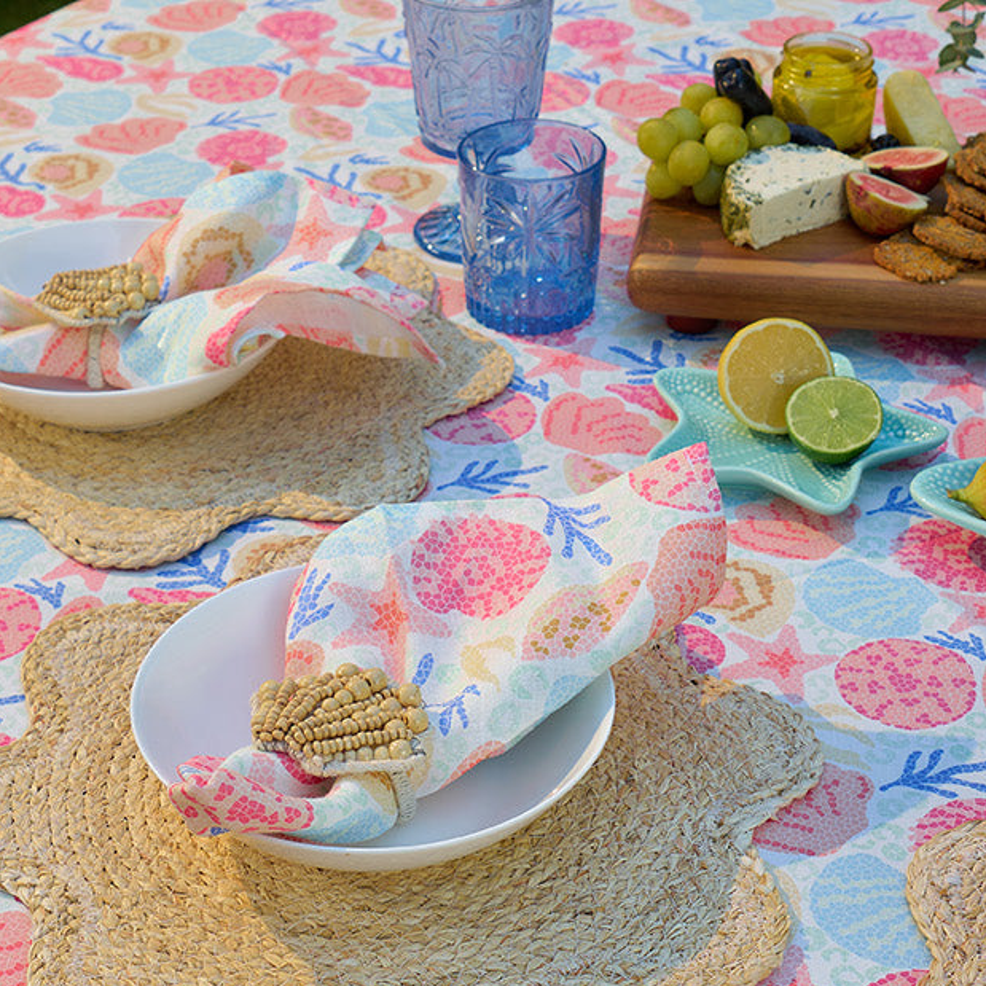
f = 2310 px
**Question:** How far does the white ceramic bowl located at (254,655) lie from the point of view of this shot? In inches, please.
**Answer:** The white ceramic bowl located at (254,655) sits about 39.1 in away.

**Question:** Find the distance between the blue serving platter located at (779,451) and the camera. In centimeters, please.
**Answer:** 117.5 cm from the camera.

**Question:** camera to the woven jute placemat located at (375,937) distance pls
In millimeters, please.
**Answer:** Roughly 912 mm.

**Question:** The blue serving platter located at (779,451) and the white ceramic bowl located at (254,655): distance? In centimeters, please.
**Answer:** Approximately 32.7 cm.

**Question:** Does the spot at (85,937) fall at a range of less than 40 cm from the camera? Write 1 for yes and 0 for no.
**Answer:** 0

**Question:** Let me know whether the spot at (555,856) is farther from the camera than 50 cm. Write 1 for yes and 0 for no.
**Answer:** 1

